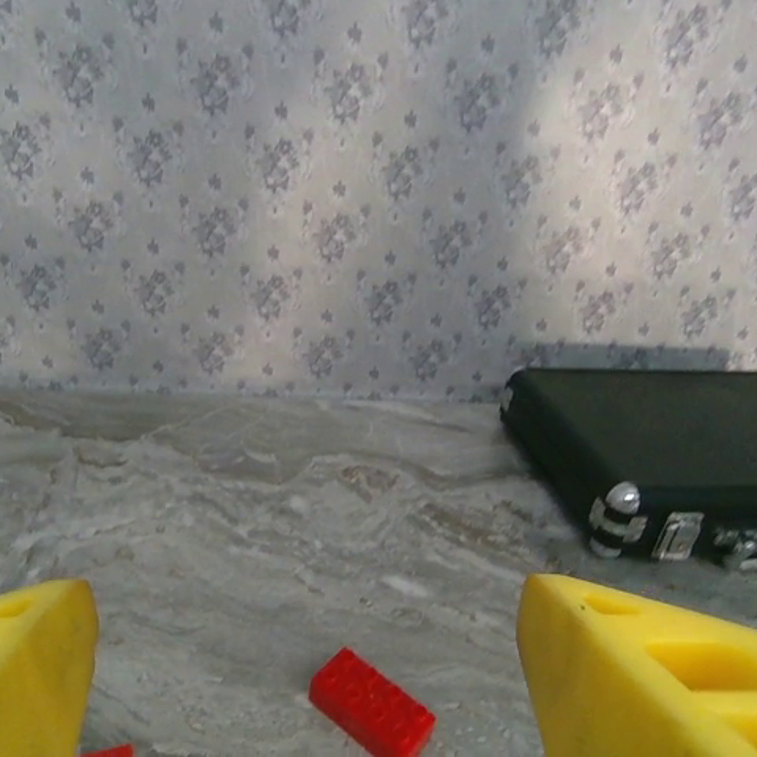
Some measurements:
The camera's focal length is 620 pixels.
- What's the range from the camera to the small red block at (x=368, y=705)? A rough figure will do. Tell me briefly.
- Approximately 13 inches.
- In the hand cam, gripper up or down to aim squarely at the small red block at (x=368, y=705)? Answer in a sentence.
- Move the hand down.
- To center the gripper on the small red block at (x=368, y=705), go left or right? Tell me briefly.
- The small red block at (x=368, y=705)? right.
